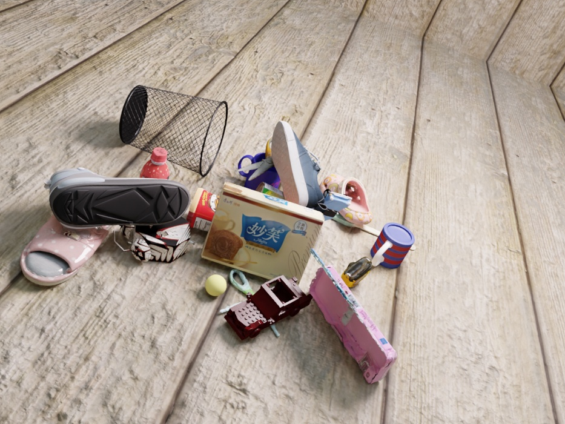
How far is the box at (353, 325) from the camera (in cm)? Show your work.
Edge pixels: (310, 250), (390, 368)
Real span across the view ≈ 26.0 cm
Span in pixels = sqrt((390 - 310)^2 + (368 - 250)^2) = 143 px
Focal length ≈ 560 px
Distance from the camera = focal length * real span / span in pixels = 560 * 26.0 / 143 = 101.8 cm
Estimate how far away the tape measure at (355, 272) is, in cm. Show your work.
Edge pixels: (368, 258), (344, 282)
Real span across the view ≈ 7.2 cm
Span in pixels = sqrt((368 - 344)^2 + (282 - 258)^2) = 34 px
Distance from the camera = focal length * real span / span in pixels = 560 * 7.2 / 34 = 118.6 cm
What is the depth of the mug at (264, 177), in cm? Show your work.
Edge pixels: (238, 172), (277, 172)
Real span across the view ≈ 9.4 cm
Span in pixels = 277 - 238 = 39 px
Distance from the camera = focal length * real span / span in pixels = 560 * 9.4 / 39 = 135.0 cm
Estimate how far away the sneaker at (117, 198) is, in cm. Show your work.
Edge pixels: (48, 198), (189, 198)
Real span across the view ≈ 27.0 cm
Span in pixels = 189 - 48 = 141 px
Distance from the camera = focal length * real span / span in pixels = 560 * 27.0 / 141 = 107.2 cm
